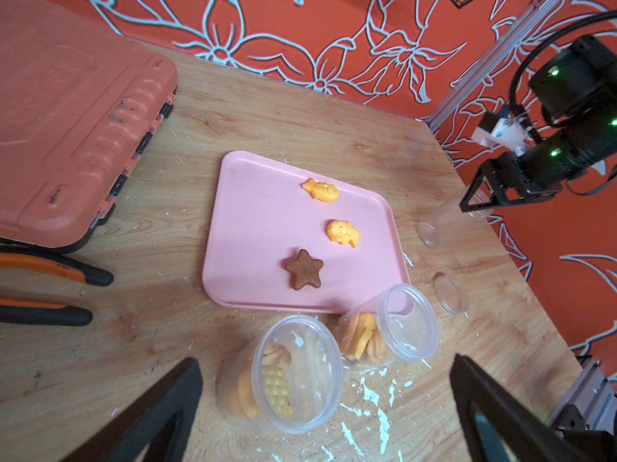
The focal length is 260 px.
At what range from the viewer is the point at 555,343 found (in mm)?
531

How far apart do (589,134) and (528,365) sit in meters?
0.391

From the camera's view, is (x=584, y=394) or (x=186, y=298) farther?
(x=584, y=394)

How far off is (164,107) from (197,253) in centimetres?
18.8

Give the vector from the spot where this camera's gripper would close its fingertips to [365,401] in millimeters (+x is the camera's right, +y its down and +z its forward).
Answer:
(62, 140, 210)

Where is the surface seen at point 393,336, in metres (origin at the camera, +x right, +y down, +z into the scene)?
(0.079, 0.090, 0.235)

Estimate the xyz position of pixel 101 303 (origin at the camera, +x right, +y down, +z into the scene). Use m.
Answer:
(-0.187, 0.061, 0.248)

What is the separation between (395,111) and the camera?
783mm

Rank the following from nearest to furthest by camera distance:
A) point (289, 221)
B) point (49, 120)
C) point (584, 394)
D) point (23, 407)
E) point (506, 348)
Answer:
point (23, 407) → point (49, 120) → point (289, 221) → point (506, 348) → point (584, 394)

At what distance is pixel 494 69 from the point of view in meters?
0.699

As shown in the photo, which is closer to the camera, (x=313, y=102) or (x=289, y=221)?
(x=289, y=221)

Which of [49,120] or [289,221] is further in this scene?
[289,221]

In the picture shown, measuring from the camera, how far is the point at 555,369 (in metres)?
0.489

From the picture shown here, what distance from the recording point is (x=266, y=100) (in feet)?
1.643

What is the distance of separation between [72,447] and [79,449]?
8.07 inches

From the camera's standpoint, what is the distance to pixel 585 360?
568 mm

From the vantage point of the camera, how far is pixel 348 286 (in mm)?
372

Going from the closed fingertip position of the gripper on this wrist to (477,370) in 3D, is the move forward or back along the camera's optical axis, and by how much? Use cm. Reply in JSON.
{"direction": "back", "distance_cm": 1.8}

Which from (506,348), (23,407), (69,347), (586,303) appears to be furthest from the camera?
(586,303)

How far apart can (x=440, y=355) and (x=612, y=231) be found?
0.535 m

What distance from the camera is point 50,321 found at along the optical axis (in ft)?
0.719

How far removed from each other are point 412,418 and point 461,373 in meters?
0.305

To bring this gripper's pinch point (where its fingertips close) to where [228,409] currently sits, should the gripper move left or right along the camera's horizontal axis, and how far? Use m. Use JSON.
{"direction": "left", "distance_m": 0.073}

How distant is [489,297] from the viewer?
510 millimetres

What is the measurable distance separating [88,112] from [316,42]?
0.446m

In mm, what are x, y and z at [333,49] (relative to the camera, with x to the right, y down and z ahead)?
(57, -377, 560)

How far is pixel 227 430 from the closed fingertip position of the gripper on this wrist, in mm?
204
